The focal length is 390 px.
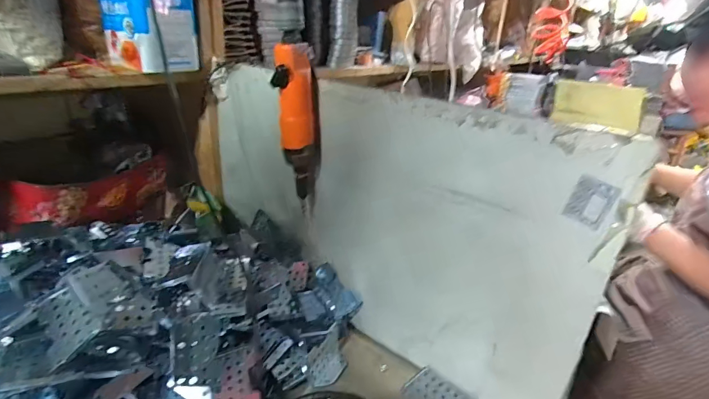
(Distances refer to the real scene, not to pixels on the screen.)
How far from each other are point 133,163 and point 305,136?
0.30m

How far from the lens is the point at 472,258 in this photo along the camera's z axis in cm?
40.3

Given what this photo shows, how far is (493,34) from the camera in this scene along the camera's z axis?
5.883 feet

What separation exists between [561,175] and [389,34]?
98.4cm

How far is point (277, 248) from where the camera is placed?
0.60m

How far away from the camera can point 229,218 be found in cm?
67.7

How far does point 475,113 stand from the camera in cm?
35.2

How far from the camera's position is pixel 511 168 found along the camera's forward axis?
347mm

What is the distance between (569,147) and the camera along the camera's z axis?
0.31 meters

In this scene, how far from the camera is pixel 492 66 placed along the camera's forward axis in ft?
5.30

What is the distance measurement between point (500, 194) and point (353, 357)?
28.8cm

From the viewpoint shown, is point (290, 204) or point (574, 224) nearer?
point (574, 224)

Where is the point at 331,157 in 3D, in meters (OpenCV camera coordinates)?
(-0.028, -0.052, 0.485)

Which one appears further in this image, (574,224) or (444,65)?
(444,65)

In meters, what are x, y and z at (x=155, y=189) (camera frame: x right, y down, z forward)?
(-0.340, -0.018, 0.670)

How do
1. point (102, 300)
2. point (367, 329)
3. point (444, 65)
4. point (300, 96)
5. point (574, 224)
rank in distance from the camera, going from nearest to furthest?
point (574, 224) → point (102, 300) → point (300, 96) → point (367, 329) → point (444, 65)

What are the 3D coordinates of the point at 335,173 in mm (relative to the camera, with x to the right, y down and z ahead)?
(-24, -32, 487)

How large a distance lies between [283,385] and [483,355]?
0.733 ft

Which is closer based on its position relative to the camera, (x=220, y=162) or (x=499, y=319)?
(x=499, y=319)

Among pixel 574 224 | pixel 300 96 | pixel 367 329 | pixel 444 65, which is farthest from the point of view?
pixel 444 65

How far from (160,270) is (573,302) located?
16.12 inches

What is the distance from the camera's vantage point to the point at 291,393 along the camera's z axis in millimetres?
442

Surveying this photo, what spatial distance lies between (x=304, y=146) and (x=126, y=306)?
252 millimetres
